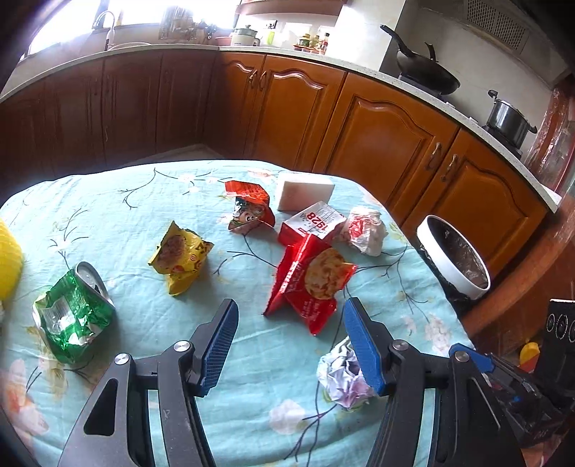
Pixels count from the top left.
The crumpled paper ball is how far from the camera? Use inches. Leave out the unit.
5.7
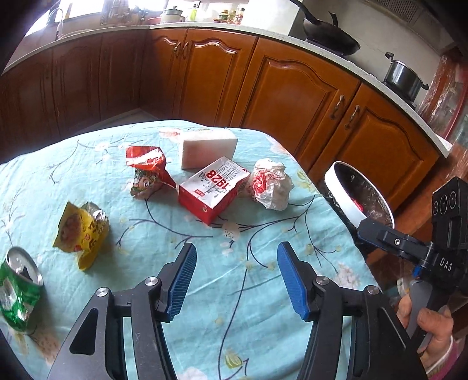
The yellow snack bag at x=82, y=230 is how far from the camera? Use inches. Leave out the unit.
4.9
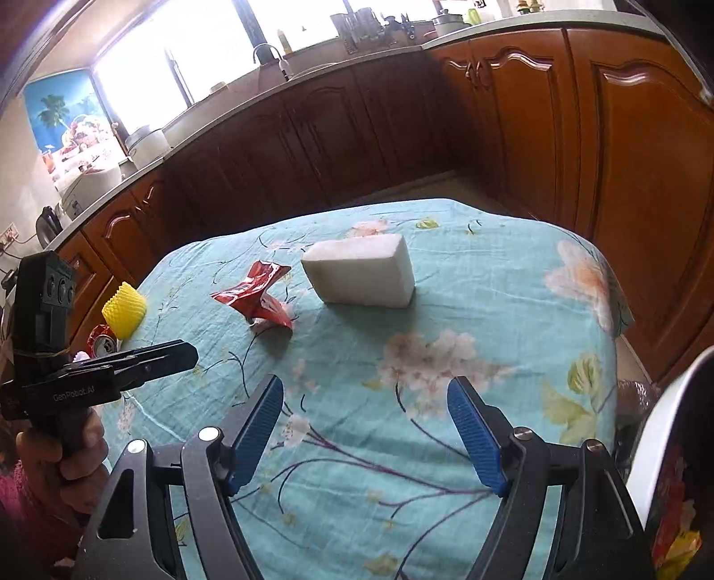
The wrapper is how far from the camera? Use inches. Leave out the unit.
7.9
